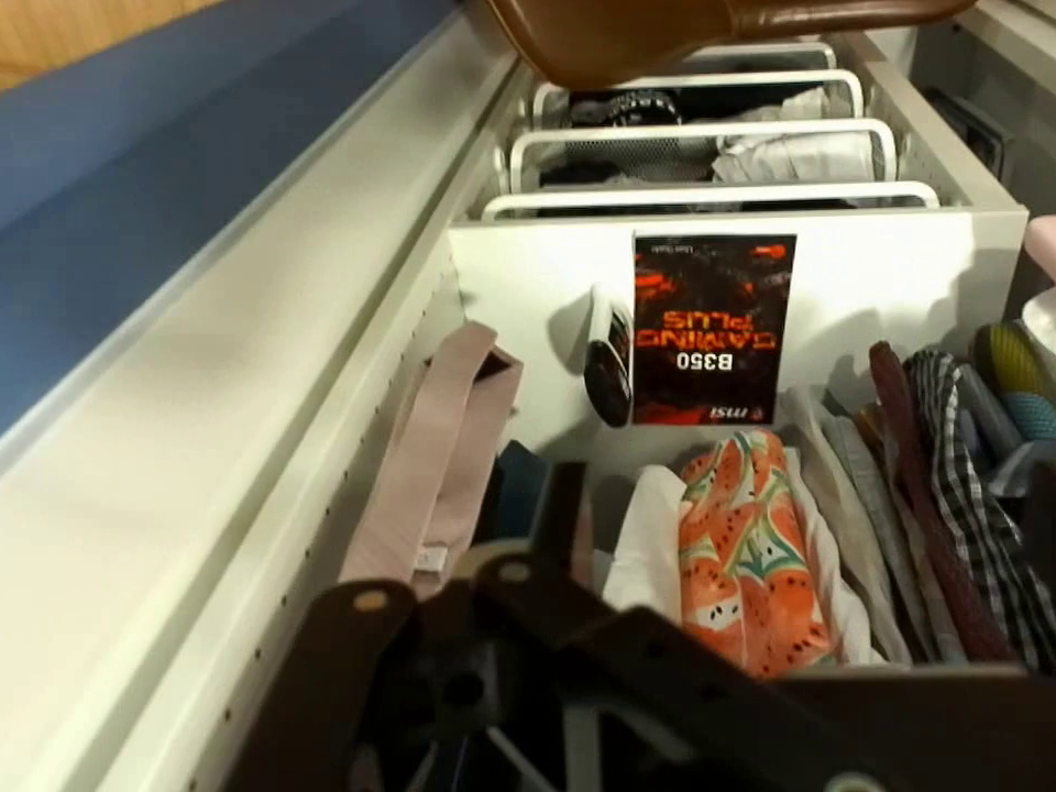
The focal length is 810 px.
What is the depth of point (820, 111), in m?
1.051
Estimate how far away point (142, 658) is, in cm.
33.5
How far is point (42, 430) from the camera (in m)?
0.291
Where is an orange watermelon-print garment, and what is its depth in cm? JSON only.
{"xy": [751, 614], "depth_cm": 55.8}
